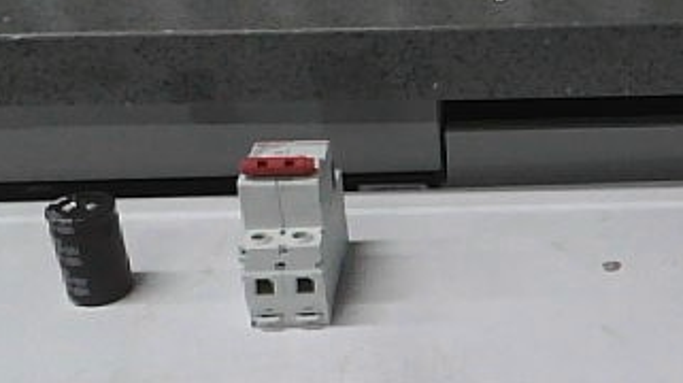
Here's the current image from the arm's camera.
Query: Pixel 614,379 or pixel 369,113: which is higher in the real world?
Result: pixel 369,113
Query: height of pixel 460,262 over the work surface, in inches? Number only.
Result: 0.0
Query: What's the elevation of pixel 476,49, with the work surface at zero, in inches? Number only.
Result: 3.4
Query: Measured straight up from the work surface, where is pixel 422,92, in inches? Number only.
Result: 2.5
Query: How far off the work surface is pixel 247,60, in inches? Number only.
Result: 3.3
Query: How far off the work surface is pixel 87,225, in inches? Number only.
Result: 1.7
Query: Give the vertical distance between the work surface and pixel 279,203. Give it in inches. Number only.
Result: 2.2
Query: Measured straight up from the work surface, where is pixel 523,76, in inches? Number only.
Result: 2.8
